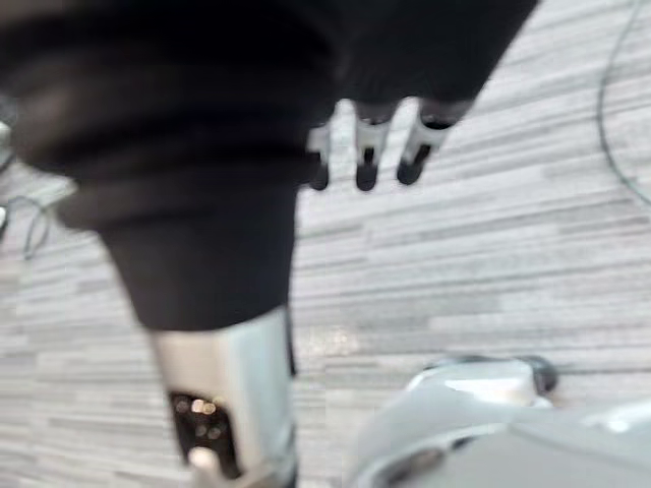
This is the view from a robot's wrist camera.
Measured from the camera, the spot at pixel (309,238) is 65.9 centimeters away.
Out of the spot at pixel (287,452) and the spot at pixel (16,278), the one further from the camera is the spot at pixel (16,278).
The direct distance between the spot at pixel (287,452) and the spot at pixel (16,278) works out to 140.1 centimeters.
